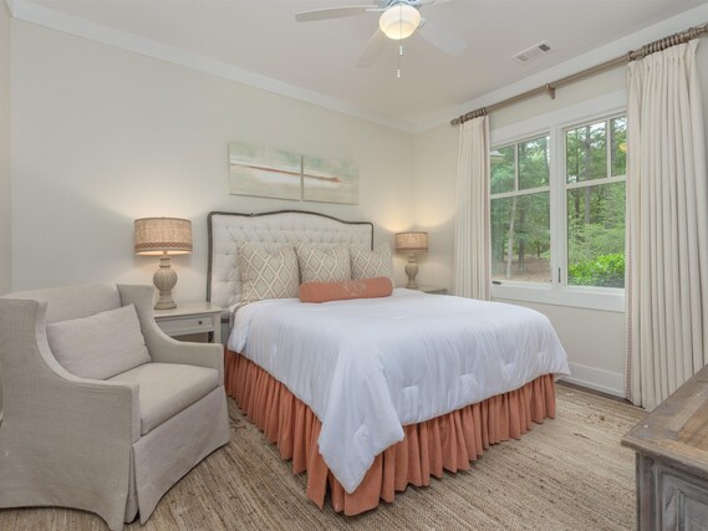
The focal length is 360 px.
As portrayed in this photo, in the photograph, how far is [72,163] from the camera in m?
2.54

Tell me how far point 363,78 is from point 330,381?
2980 millimetres

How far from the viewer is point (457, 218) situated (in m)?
4.07

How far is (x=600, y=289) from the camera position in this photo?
3176 millimetres

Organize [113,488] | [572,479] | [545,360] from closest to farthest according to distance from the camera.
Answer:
[113,488]
[572,479]
[545,360]

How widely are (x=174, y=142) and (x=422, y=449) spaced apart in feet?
9.64

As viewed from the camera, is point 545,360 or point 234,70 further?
point 234,70

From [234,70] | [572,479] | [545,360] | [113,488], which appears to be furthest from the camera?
[234,70]

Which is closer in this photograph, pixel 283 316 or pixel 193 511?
pixel 193 511

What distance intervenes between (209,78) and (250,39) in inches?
23.0

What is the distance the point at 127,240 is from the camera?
2768 mm

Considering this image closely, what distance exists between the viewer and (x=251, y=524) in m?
1.51

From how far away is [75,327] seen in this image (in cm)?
171

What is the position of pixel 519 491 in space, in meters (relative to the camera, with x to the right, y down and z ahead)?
(0.79, 1.09, 1.75)

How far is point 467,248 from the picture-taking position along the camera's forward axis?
156 inches

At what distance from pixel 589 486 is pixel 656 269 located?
5.66 ft

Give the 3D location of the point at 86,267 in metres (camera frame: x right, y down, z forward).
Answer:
(-2.00, 0.02, 2.59)

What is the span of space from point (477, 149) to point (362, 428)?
10.9 ft

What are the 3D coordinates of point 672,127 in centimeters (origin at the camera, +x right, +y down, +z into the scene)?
(223, -97, 261)

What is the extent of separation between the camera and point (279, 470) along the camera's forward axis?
1.89 meters

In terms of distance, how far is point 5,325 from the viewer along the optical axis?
150 centimetres

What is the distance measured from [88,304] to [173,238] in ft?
2.58

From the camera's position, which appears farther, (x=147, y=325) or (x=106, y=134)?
(x=106, y=134)
